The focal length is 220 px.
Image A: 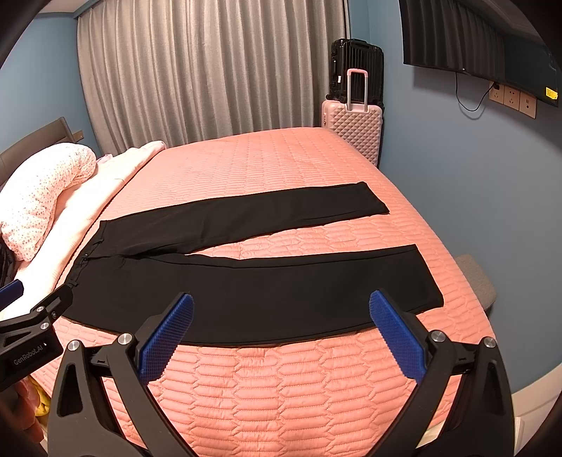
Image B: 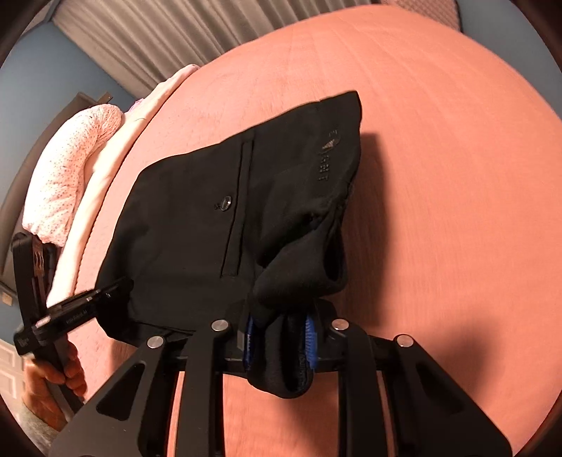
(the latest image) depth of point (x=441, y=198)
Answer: 16.3 cm
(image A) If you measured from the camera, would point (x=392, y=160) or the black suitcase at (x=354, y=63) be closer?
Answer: the black suitcase at (x=354, y=63)
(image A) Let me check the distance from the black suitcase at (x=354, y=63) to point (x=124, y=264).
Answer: 170.3 cm
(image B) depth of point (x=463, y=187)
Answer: 15.7 cm
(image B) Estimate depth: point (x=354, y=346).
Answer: 6.1 cm
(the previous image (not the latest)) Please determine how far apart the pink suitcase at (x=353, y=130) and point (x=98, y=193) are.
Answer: 164.2 cm
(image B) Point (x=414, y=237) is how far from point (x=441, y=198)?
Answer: 5.4 cm
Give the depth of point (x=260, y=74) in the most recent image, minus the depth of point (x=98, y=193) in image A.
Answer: -28.4 cm
